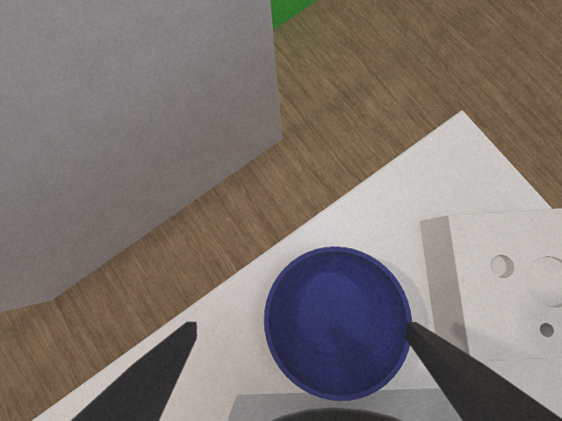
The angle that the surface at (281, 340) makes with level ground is 64 degrees.
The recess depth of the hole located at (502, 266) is 0.7cm.
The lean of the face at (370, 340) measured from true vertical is 42 degrees.
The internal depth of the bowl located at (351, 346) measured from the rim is 3.4cm.
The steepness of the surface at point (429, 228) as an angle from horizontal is 90 degrees.
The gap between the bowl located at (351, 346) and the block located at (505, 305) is 3.4cm.
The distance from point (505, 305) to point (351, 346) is 11.2cm.
